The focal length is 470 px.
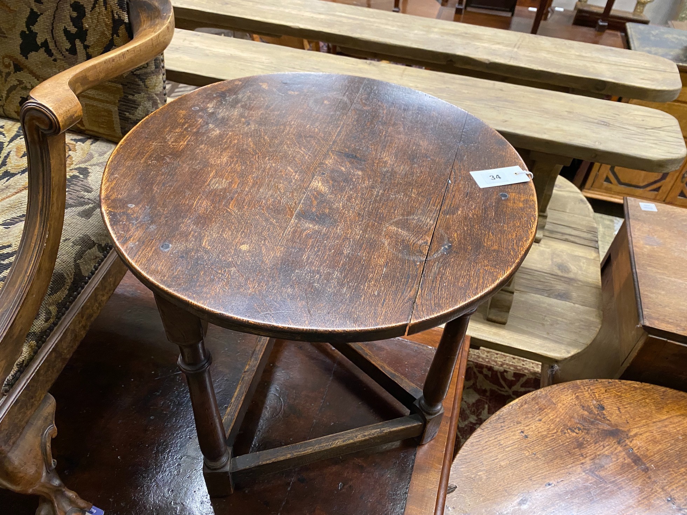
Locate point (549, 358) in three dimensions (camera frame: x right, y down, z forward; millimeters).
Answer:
(707, 347, 1621)

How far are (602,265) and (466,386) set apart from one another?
0.79 meters

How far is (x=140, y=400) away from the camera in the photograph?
4.06ft

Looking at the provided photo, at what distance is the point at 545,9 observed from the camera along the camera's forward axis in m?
3.11

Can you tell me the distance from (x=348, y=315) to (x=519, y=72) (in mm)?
1514

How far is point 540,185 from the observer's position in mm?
1592

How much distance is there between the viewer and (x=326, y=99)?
3.59 feet

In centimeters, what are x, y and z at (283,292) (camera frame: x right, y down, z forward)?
(-8, 5, 66)

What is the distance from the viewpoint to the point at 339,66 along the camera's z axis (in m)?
1.68

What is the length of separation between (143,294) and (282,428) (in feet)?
2.15

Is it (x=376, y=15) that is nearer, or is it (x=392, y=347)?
(x=392, y=347)

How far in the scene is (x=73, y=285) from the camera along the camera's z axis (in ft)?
3.00

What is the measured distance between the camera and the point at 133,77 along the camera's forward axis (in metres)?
1.11

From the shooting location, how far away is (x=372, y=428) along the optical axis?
107 cm

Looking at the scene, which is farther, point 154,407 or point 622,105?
point 622,105

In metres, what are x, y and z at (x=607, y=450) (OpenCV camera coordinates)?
(0.54, 0.40, 0.97)

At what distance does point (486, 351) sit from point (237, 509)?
46.9 inches

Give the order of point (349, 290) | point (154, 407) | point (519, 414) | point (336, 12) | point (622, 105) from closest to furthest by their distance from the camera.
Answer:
1. point (349, 290)
2. point (519, 414)
3. point (154, 407)
4. point (622, 105)
5. point (336, 12)

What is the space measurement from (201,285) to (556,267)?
1.63m

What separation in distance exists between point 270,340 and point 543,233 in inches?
51.2

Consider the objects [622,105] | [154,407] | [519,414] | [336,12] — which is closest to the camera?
[519,414]

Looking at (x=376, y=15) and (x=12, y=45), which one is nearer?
(x=12, y=45)

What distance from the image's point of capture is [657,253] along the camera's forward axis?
53.6 inches
